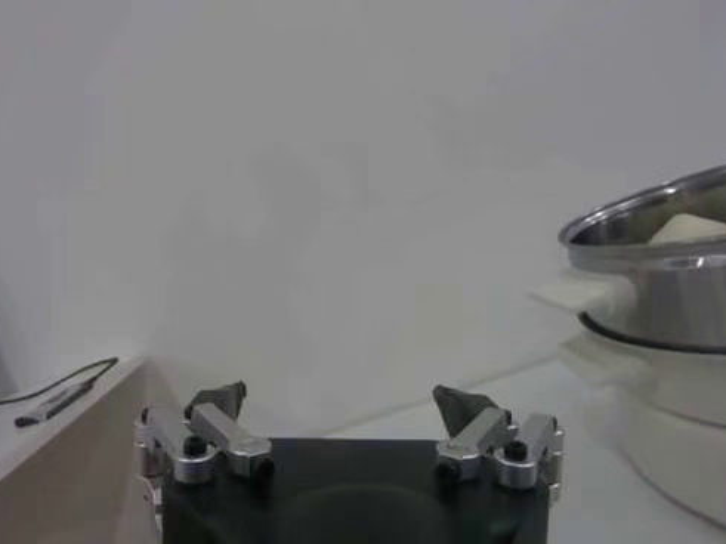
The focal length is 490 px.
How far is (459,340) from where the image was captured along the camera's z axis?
72.9 centimetres

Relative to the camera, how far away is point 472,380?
737mm

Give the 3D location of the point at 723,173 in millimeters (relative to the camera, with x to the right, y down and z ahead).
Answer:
(343, -94, 491)

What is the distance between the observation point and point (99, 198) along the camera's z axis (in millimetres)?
656

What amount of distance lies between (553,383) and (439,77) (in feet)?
1.449

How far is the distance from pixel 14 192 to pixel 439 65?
2.041 feet

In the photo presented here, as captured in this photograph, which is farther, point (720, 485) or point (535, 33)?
point (535, 33)

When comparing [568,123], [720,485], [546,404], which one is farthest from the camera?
[568,123]

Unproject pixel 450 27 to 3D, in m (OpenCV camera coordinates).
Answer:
(0.117, -0.331, 0.669)

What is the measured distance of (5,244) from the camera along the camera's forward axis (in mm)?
653

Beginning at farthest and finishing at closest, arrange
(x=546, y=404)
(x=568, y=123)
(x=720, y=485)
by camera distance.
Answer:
(x=568, y=123), (x=546, y=404), (x=720, y=485)

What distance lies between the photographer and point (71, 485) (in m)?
0.704

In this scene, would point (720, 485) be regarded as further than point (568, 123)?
No

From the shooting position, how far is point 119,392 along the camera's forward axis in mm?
693

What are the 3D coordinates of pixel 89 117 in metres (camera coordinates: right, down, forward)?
(-0.379, -0.214, 0.641)

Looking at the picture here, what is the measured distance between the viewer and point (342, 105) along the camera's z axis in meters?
0.670

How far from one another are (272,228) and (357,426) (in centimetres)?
31.3

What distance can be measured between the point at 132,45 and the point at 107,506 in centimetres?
67.9

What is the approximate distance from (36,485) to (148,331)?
30.4 cm

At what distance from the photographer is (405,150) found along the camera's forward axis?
27.00 inches

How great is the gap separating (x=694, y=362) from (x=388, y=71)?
508 millimetres

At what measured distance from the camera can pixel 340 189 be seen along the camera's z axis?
2.247 ft

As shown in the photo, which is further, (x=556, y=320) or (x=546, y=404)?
(x=556, y=320)
